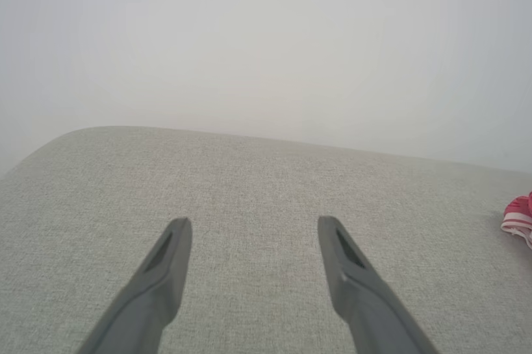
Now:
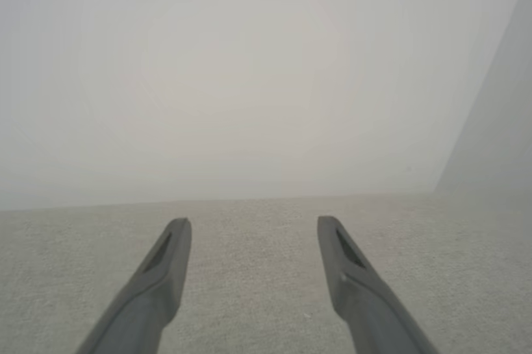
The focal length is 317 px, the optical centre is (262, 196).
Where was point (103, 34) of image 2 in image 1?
[270, 19]
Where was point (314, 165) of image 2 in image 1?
[413, 139]
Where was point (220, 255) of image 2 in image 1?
[343, 168]
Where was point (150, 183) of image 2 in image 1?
[278, 135]
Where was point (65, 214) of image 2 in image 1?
[240, 135]
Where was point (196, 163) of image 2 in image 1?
[316, 124]
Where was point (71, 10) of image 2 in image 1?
[253, 1]
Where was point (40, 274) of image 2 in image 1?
[238, 158]
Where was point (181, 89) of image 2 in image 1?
[317, 64]
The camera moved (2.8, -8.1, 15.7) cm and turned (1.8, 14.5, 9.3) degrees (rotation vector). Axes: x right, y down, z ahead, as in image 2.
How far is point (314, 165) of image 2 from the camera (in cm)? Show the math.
Match in image 1: (413, 139)
Lens distortion: small
Without the rotation = (413, 139) rotated by (-1.8, -14.5, -9.3) degrees = (314, 138)
Shift in y = 138 - 165 = -27 px
Pixels from centre = 138 - 196 = -58 px
Depth = (focal length * move down - pixels from centre * move ahead) / shift = (317 * (-8.1) - (-58) * 15.7) / (-27) = (-2567.7 - (-910.6)) / (-27) = -1657.1 / (-27) = 61.4 cm
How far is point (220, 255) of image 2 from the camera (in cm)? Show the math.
Match in image 1: (343, 168)
Lens distortion: small
Without the rotation = (343, 168) rotated by (-1.8, -14.5, -9.3) degrees = (257, 173)
Shift in y = 173 - 255 = -82 px
Pixels from centre = 173 - 196 = -23 px
Depth = (focal length * move down - pixels from centre * move ahead) / shift = (317 * (-8.1) - (-23) * 15.7) / (-82) = (-2567.7 - (-361.1)) / (-82) = -2206.6 / (-82) = 26.9 cm
